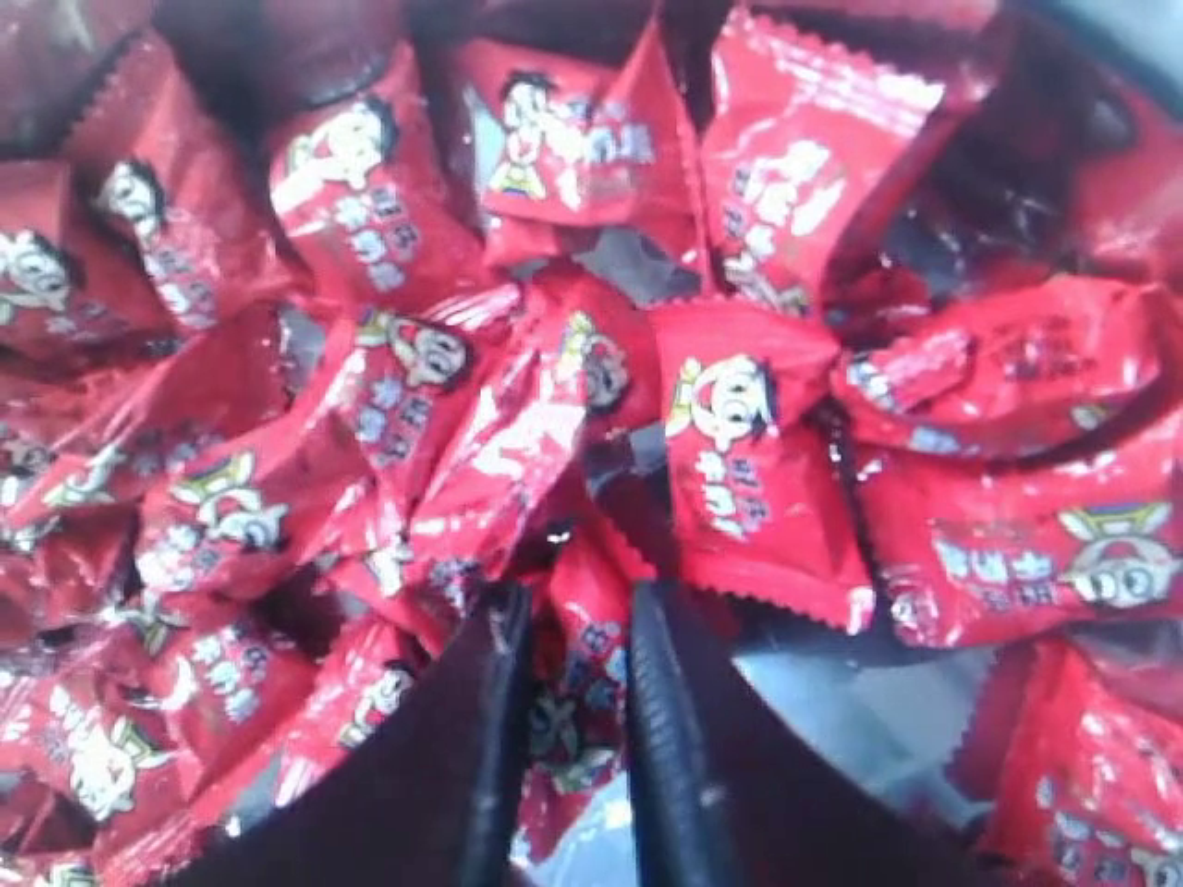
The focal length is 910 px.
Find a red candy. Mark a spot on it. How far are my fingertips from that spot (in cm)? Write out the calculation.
Where the fingertips would meet: at (585, 646), depth ≈ 12.0 cm
Red candy: at (762, 516), depth ≈ 11.2 cm
Ahead = object depth - fingertip depth = 11.2 - 12.0 = -0.8 cm
Right of the fingertips ≈ 2.2 cm
Down from the fingertips ≈ -1.8 cm
Distance = √(ahead² + right² + down²) = √((-0.8)² + 2.2² + (-1.8)²) = 3.0 cm
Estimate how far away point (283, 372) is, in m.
0.133
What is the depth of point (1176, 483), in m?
0.098
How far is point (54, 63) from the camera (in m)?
0.112
